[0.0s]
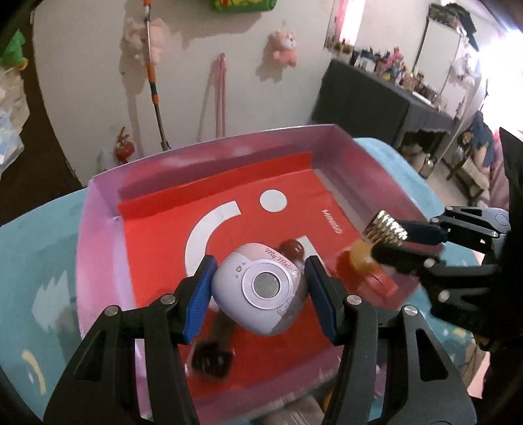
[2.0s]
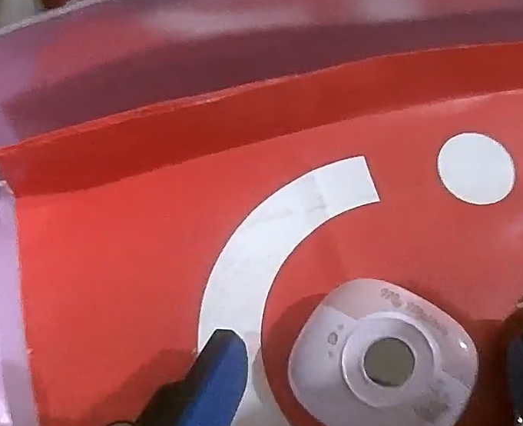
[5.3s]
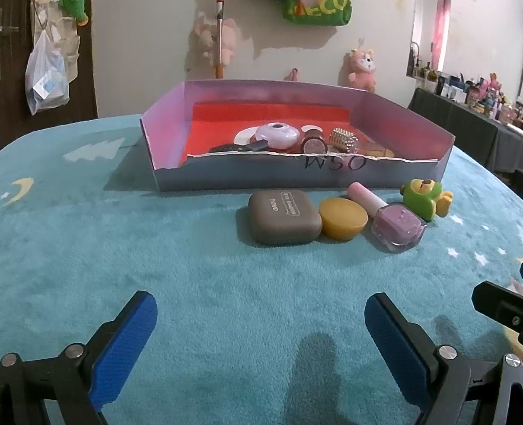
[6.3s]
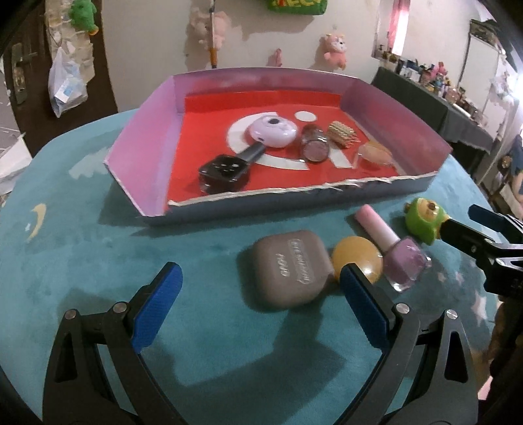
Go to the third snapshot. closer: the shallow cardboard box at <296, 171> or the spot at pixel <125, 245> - The spot at pixel <125, 245>
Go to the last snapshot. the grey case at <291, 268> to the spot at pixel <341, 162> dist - 14.7 centimeters
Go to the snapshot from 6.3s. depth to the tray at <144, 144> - 14.7 centimeters
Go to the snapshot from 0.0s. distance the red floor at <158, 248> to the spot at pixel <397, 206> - 27.2 centimeters
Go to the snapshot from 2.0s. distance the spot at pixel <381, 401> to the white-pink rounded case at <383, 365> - 1.0 centimeters
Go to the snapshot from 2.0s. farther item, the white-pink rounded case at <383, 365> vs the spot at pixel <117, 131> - The spot at pixel <117, 131>
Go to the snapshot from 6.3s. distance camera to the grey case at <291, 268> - 11.3 centimeters
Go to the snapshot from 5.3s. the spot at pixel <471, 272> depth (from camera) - 16.1 centimeters
